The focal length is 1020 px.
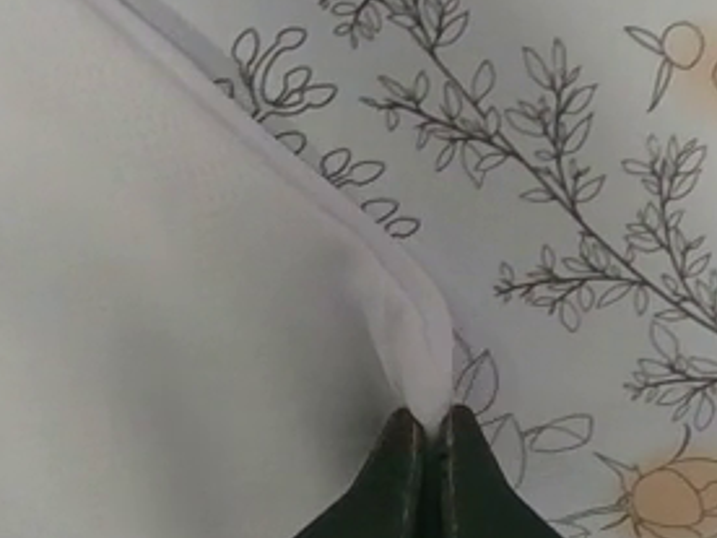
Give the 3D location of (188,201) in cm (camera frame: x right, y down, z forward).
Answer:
(-2.3, -0.9, 14.0)

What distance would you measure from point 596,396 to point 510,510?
0.055 m

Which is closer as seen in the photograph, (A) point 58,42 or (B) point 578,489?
(A) point 58,42

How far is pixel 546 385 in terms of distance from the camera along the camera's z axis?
15.2cm

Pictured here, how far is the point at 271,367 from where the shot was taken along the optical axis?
0.485 feet

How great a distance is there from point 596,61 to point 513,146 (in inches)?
0.63

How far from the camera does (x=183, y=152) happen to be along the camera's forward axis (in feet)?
0.453

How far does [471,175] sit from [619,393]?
42 millimetres

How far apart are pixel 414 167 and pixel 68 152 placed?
1.79 inches

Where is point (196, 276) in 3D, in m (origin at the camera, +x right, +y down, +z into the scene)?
(-0.022, 0.001, 0.143)

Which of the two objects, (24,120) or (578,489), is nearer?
(24,120)

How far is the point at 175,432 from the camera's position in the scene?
0.150m

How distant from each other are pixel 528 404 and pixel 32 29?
86 mm

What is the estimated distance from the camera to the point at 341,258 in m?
0.143

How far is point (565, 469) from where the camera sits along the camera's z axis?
0.156m

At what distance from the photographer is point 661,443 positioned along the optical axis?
0.155 m

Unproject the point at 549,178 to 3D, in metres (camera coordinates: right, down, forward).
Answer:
(0.027, -0.013, 0.142)

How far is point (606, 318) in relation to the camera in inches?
5.85

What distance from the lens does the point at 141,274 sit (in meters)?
0.143
